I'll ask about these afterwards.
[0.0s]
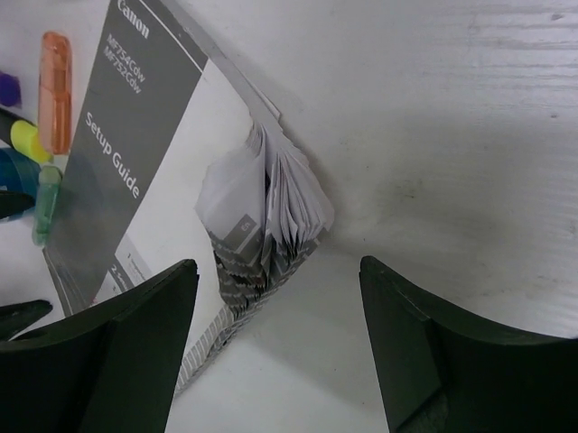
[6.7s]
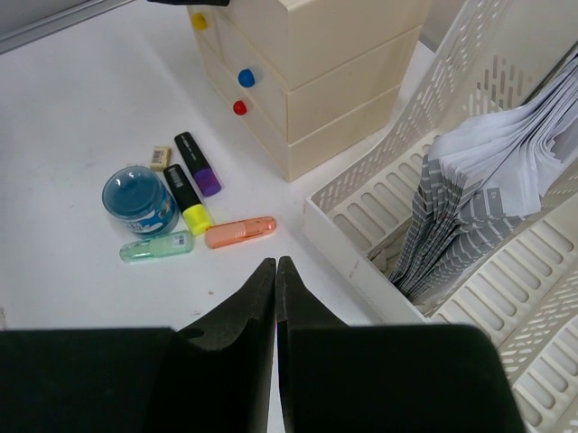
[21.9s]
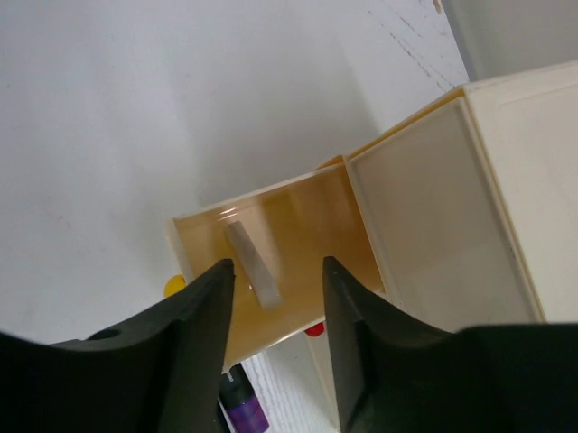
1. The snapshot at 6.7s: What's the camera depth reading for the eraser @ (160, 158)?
About 47cm.
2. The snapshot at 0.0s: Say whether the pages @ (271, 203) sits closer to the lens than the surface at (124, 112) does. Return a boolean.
True
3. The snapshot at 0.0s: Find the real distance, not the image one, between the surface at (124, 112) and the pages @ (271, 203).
It comes to 14cm.
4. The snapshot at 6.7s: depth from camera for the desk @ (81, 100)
It's roughly 53cm from the lens.
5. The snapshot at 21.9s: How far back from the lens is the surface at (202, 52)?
It's about 33cm away.
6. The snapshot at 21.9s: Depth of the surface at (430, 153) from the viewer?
The depth is 13cm.
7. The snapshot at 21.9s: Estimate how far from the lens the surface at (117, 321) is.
28cm or so.
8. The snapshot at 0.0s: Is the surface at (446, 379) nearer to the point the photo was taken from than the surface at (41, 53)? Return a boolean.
True
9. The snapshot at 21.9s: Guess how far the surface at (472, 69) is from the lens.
It's 47cm away.
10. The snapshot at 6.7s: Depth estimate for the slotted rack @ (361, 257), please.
It's roughly 34cm from the lens.
